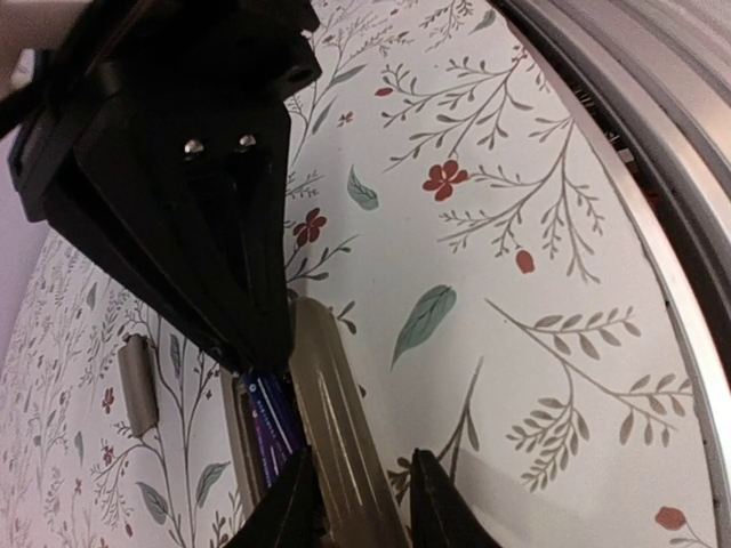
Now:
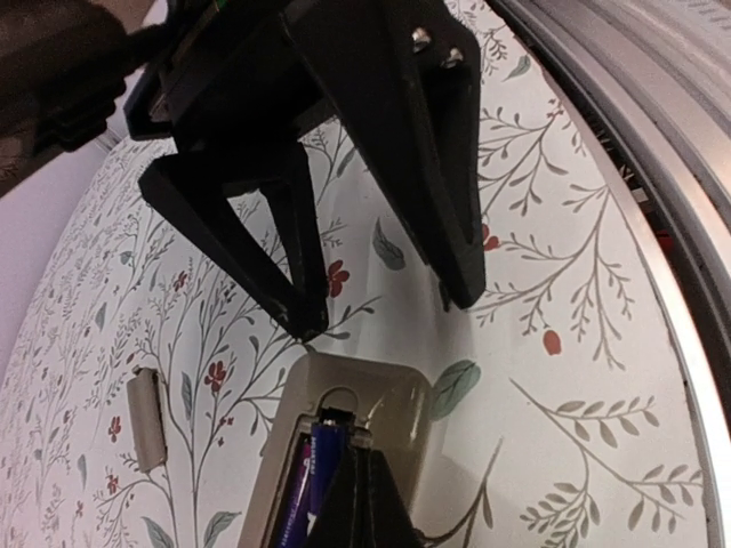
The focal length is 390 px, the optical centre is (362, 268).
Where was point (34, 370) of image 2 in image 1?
[30, 360]
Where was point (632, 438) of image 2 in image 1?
[614, 350]
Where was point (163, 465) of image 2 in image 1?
[155, 426]
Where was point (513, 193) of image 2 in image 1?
[480, 130]
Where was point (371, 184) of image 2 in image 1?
[344, 137]
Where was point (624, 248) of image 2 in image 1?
[591, 171]
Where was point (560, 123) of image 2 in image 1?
[524, 66]
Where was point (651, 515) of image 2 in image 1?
[642, 428]
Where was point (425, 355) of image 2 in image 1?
[401, 285]
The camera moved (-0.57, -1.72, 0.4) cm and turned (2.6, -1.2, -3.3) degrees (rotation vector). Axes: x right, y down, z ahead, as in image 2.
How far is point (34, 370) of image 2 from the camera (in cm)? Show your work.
Same point in image 1: (30, 360)
Lens distortion: too large to triangulate
Depth by eye ≈ 32.0 cm
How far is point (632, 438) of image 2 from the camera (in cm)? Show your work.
Same point in image 1: (614, 350)
Lens distortion: too large to triangulate
Depth by eye ≈ 8.4 cm
